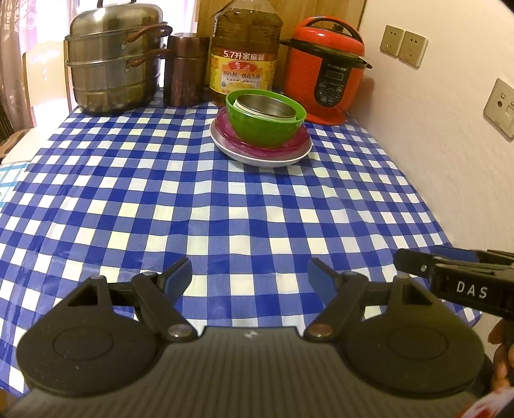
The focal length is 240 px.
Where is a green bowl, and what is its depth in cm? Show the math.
Pixel: (257, 131)
Edge pixels: (227, 113), (302, 123)
Size in pixels = sqrt((302 - 227)**2 + (123 - 113)**2) = 76 px
Physical size ~ 12.8 cm
Depth = focal length * physical size / size in pixels = 240 * 12.8 / 76 = 40.4 cm
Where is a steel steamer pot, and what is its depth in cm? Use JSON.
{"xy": [108, 37], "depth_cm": 37.2}
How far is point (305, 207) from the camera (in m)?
0.375
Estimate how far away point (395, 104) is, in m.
0.512
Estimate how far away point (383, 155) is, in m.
0.545
